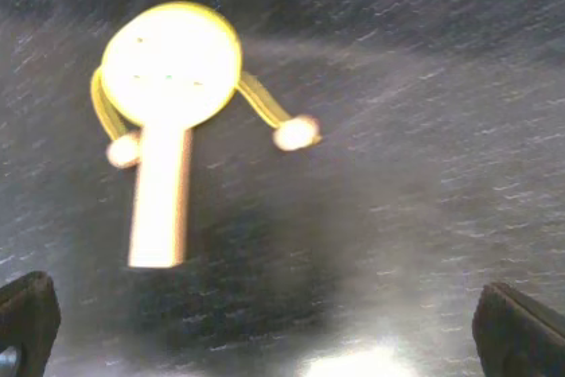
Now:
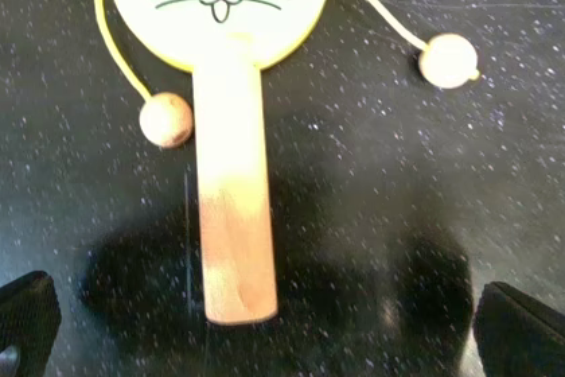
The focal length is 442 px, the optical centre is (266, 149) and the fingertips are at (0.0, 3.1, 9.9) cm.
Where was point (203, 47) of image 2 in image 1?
[153, 113]
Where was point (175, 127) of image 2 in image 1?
[128, 157]
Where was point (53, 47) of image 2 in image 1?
[61, 103]
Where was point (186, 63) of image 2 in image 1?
[140, 122]
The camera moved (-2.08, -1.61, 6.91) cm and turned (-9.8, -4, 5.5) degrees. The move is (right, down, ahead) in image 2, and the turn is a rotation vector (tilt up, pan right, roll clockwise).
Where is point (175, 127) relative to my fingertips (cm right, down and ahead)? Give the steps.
In image 1: (128, 157)
Lens distortion: small
Without the rotation = (128, 157) rotated by (9.8, 4, -5.5) degrees = (158, 93)
Shift in y = 93 − 127 = -34 px
Pixels from centre = 93 − 149 = -56 px
Depth = (focal length × move down − pixels from centre × move ahead) / shift = (442 × (-1.61) − (-56) × 6.91) / (-34) = (-711.62 − (-386.96)) / (-34) = -324.66 / (-34) = 9.5 cm
Right of the camera = (x − centre x) × depth / focal length = (175 − 266) × 9.5 / 442 = -2.0 cm
Down from the camera = (y − centre y) × depth / focal length = (127 − 149) × 9.5 / 442 = -0.5 cm
From the fingertips = (right, down, depth) − fingertips = (-2.0, -0.5, 9.5) − (0.0, 3.1, 9.9) = (-2.0, -3.6, -0.4) cm
Would the fingertips close on that exact spot? no
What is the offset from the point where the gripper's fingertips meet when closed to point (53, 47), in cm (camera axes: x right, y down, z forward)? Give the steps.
In image 1: (61, 103)
Lens distortion: small
Without the rotation = (61, 103) rotated by (9.8, 4, -5.5) degrees = (85, 46)
Shift in x = 85 − 53 = 32 px
Pixels from centre = 85 − 266 = -181 px
Depth = (focal length × move right − pixels from centre × move ahead) / shift = (442 × (-2.08) − (-181) × 6.91) / 32 = (-919.36 − (-1250.71)) / 32 = 331.35 / 32 = 10.4 cm
Right of the camera = (x − centre x) × depth / focal length = (53 − 266) × 10.4 / 442 = -5.0 cm
Down from the camera = (y − centre y) × depth / focal length = (47 − 149) × 10.4 / 442 = -2.4 cm
From the fingertips = (right, down, depth) − fingertips = (-5.0, -2.4, 10.4) − (0.0, 3.1, 9.9) = (-5.0, -5.5, 0.5) cm
Would the fingertips close on that exact spot? no
